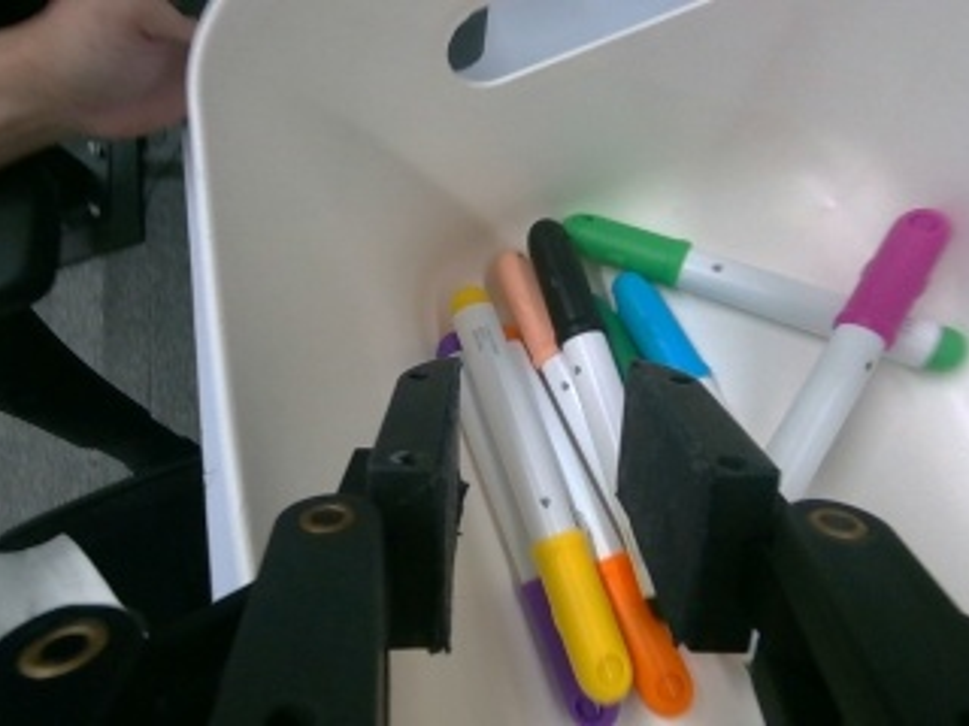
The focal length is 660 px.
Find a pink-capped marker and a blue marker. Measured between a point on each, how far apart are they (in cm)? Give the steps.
Pink-capped marker: at (894, 273), depth ≈ 19.5 cm
Blue marker: at (664, 343), depth ≈ 21.5 cm
Difference in the image plane ≈ 6.6 cm
Depth difference = 21.5 - 19.5 = 2.0 cm
Straight-line distance = √(difference in the image plane² + depth difference²) = √(6.6² + 2.0²) = 6.9 cm
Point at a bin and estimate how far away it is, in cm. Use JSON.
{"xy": [764, 122], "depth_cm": 22.0}
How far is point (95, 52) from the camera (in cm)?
24.9
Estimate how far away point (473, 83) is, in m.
0.181
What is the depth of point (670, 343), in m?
0.215
